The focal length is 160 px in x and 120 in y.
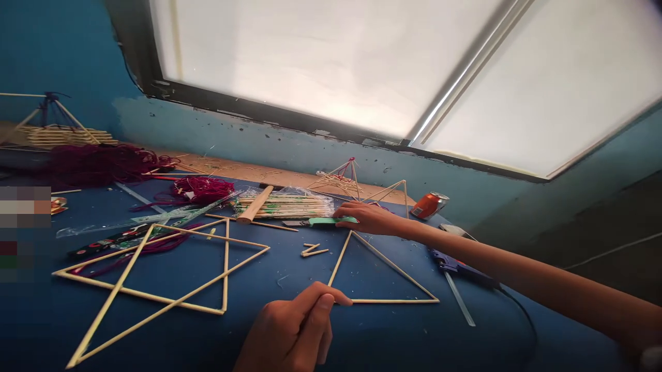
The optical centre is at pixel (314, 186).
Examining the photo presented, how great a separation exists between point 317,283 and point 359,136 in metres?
0.675

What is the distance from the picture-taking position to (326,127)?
2.114 ft

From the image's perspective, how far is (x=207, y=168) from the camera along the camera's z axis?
536 millimetres

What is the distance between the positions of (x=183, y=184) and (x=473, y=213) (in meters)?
1.580

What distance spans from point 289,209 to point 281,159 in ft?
1.333

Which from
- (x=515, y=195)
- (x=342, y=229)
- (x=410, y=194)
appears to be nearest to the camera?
(x=342, y=229)

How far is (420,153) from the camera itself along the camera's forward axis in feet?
2.493

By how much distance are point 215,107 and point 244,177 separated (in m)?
0.345

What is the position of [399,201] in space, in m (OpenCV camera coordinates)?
(0.343, 0.080, 0.660)

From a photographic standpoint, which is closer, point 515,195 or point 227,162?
point 227,162

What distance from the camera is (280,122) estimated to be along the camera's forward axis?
0.616m

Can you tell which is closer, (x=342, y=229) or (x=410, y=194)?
(x=342, y=229)

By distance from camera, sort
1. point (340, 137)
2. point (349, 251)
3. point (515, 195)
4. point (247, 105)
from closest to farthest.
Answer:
point (349, 251)
point (247, 105)
point (340, 137)
point (515, 195)

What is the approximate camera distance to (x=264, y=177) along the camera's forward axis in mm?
576

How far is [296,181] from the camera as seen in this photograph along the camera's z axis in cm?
60.3

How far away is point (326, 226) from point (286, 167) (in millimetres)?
463

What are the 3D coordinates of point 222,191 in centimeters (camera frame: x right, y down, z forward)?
(-20.0, 1.6, 35.7)

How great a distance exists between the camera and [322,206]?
0.431 metres

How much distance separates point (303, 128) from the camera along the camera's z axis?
641 millimetres

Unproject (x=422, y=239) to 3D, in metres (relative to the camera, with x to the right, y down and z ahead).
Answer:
(0.184, 0.120, 0.278)

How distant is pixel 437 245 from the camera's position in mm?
269

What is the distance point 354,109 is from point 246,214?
24.18 inches
